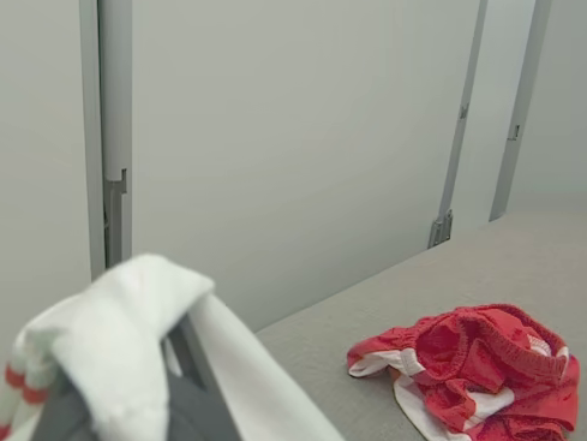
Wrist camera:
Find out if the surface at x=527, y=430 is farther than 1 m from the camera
No
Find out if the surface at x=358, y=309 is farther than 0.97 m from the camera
No
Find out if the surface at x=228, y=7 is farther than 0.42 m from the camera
Yes
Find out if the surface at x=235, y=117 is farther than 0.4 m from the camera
Yes
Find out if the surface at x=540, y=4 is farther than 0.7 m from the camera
Yes
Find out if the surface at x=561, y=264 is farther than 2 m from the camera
No
